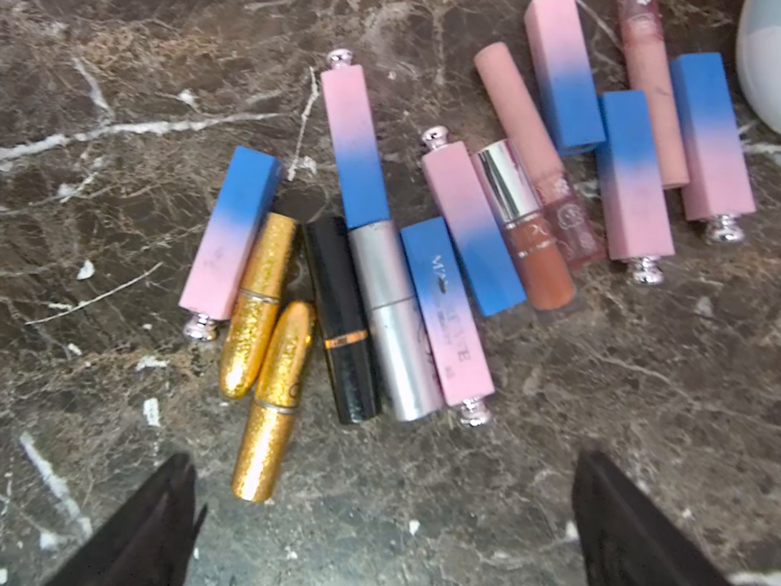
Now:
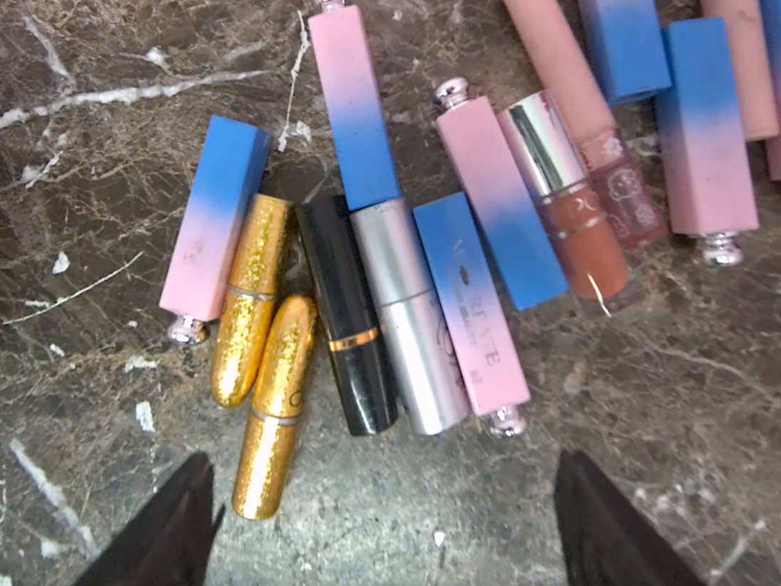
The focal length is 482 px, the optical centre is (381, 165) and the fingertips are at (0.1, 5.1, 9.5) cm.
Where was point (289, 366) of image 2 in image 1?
[290, 360]
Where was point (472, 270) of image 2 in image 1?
[448, 281]
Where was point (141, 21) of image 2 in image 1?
[177, 67]
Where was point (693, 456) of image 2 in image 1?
[630, 452]
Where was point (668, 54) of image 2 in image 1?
[603, 117]
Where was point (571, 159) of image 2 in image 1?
[529, 195]
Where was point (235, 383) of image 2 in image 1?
[242, 375]
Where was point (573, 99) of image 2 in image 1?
[530, 147]
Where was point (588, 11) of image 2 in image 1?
[542, 80]
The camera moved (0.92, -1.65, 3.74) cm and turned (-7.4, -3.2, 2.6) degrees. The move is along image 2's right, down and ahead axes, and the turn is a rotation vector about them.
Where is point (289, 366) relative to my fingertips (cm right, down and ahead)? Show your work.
Match in image 1: (290, 360)
Lens distortion: small
With the camera's turn undone = (290, 360) rotated by (7.4, 3.2, -2.6) degrees = (328, 293)
Shift in y = 293 - 366 = -73 px
Pixels from centre = 293 - 165 = 128 px
Depth = (focal length · move down - pixels from centre · move ahead) / shift = (482 · (-1.65) - 128 · 3.74) / (-73) = (-795.3 - 478.72) / (-73) = -1274.02 / (-73) = 17.5 cm
Right of the camera ≈ -3.3 cm
Down from the camera ≈ 6.8 cm
Offset = (right, down, depth) - fingertips = (-3.3, 6.8, 17.5) - (0.1, 5.1, 9.5) = (-3.4, 1.7, 8.0) cm
If I closed now, would that point be between the fingertips? no
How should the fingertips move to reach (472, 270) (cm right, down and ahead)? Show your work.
Match in image 1: (448, 281)
Lens distortion: small
With the camera's turn undone = (448, 281) rotated by (7.4, 3.2, -2.6) degrees = (478, 214)
Shift in y = 214 - 270 = -56 px
Pixels from centre = 214 - 165 = 49 px
Depth = (focal length · move down - pixels from centre · move ahead) / shift = (482 · (-1.65) - 49 · 3.74) / (-56) = (-795.3 - 183.26) / (-56) = -978.56 / (-56) = 17.5 cm
Right of the camera ≈ 3.3 cm
Down from the camera ≈ 3.5 cm
Offset = (right, down, depth) - fingertips = (3.3, 3.5, 17.5) - (0.1, 5.1, 9.5) = (3.2, -1.6, 8.0) cm
If I closed now, would that point be between the fingertips? no
